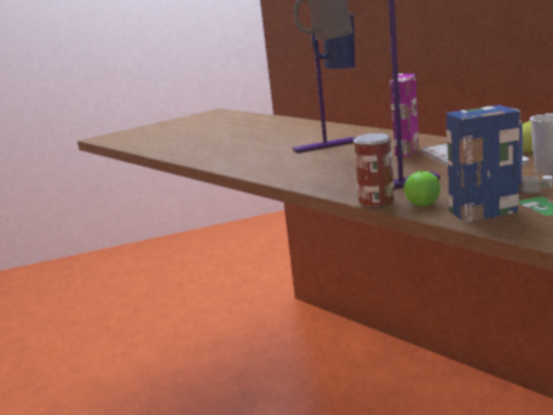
The mug at <326, 9>: how much farther than the card at <543, 206> (centimeters)? Roughly is fine. Tell me briefly.
The mug at <326, 9> sits 25 centimeters further back.
The point at <341, 167>: how much farther than the box at <483, 162> (centimeters)? Roughly is fine. Tell me briefly.
The point at <341, 167> sits 42 centimeters further back.
With the point at <476, 199> as zero, what's the depth of the point at <271, 341> (centimeters)? Roughly is fine. Tell me briefly.
The point at <271, 341> sits 137 centimeters further back.
Report the depth value at the can at <374, 169>. [centimeters] Roughly is fine. Tell me briefly.
That's 117 centimeters.
Estimate the real-world distance between the card at <543, 206> and the box at <483, 162>. [centimeters] Roughly is fine. Tell me briefly.
Just about 15 centimeters.
Which of these is closer to the viewer: the point at <470, 163> or the point at <321, 108>? Tell me briefly.
It's the point at <470, 163>.
The point at <510, 184> — depth (centimeters)? Roughly is fine. Tell me briefly.
The depth is 107 centimeters.
Can you tell how far the point at <405, 186> is from the camera (centimeters)? Roughly is fine. Tell me briefly.
It's about 117 centimeters away.
